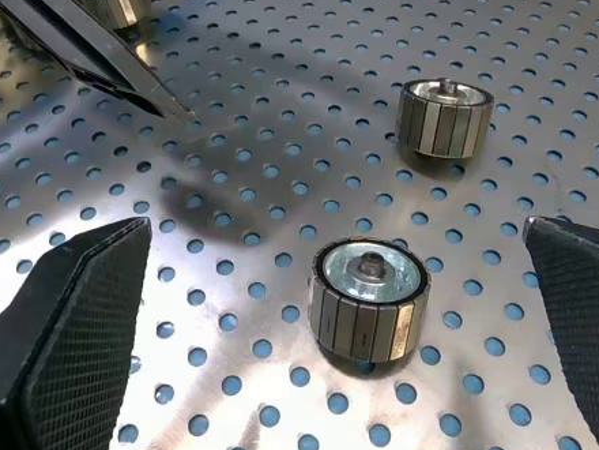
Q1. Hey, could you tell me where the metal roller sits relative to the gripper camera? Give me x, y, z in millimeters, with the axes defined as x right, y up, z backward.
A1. (62, 24, -198)

